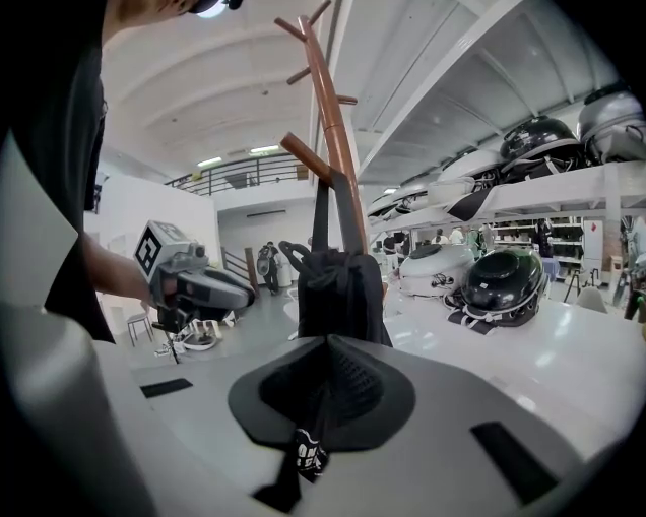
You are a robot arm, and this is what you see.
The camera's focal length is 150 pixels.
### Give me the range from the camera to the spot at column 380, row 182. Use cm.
127.0 cm

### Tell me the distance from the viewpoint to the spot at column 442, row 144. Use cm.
64.6 cm

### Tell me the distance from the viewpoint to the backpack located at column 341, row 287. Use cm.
13.3 cm

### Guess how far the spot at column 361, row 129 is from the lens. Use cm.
180.9 cm

